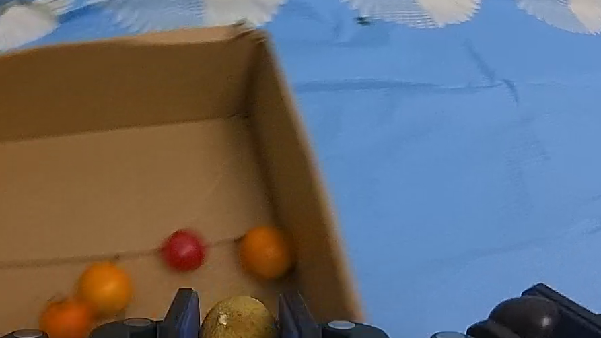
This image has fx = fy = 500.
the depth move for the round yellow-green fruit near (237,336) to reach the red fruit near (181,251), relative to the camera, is farther
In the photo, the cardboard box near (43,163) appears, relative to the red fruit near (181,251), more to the left.
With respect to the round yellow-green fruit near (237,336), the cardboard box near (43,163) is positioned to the left in the frame.
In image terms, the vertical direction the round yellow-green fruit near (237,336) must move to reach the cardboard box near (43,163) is up.
